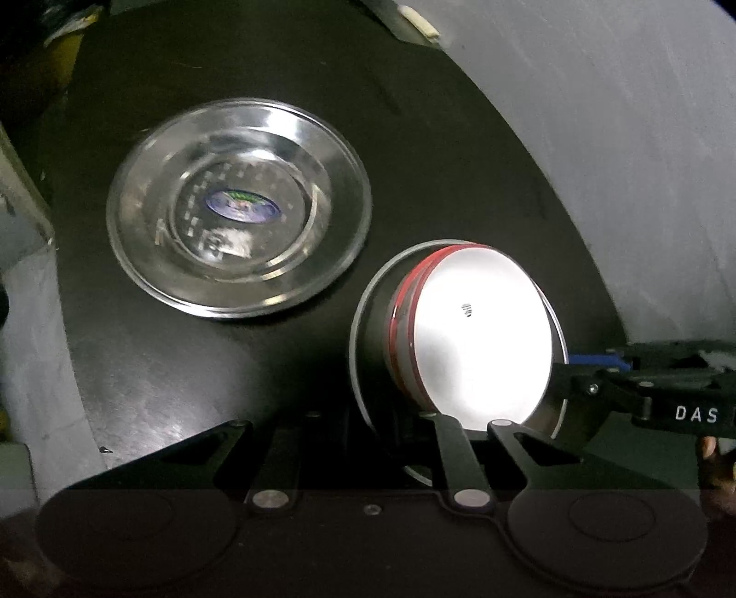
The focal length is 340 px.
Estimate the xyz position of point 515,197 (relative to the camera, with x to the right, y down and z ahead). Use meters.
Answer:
(0.147, -0.121, 0.317)

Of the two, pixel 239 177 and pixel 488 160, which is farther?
pixel 488 160

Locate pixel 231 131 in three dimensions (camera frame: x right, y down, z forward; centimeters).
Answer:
(-9.9, -12.9, 20.3)

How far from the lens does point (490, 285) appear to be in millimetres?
161

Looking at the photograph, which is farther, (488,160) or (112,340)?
(488,160)

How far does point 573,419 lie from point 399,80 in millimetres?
389

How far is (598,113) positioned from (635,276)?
0.610ft

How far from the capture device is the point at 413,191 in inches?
10.54

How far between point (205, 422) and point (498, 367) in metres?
0.16

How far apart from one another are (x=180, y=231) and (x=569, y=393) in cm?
24.8

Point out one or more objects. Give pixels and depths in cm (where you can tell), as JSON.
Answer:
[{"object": "steel plate", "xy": [364, 322]}, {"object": "blue sticker", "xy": [240, 207], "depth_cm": 20.5}, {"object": "black table", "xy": [185, 376], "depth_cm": 17.2}]

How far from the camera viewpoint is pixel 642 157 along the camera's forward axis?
0.24 metres

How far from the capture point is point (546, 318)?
166mm

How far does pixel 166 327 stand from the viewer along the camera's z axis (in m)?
0.17

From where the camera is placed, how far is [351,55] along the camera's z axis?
30.5 cm

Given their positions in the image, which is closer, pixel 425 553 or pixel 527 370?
pixel 425 553

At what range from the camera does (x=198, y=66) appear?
0.23 meters

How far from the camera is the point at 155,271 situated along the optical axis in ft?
0.52
